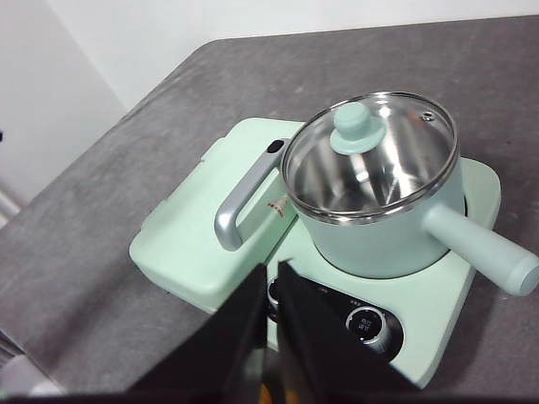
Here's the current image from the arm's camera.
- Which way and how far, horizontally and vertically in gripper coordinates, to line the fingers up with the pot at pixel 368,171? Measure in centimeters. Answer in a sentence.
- The gripper should go 8.3 cm to the right and 5.9 cm down.
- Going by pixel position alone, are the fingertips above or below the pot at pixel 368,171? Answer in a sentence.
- The fingertips appear below the pot at pixel 368,171 in the picture.
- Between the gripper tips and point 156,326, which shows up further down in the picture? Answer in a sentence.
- Point 156,326 is further down in the picture.
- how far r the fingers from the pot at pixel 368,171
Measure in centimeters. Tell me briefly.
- Close to 26.1 cm.
